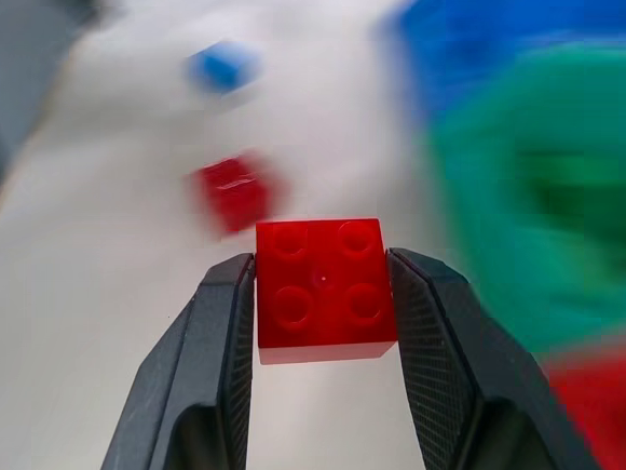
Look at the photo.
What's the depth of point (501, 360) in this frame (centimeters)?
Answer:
Around 6.1 centimeters.
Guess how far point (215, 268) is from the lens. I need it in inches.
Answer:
Around 3.4 inches.
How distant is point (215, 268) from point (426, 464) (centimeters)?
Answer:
Around 5.3 centimeters.
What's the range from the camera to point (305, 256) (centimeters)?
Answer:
Around 10.0 centimeters.
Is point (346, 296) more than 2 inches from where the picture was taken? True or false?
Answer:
True.
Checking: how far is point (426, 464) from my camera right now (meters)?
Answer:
Around 0.075 meters.
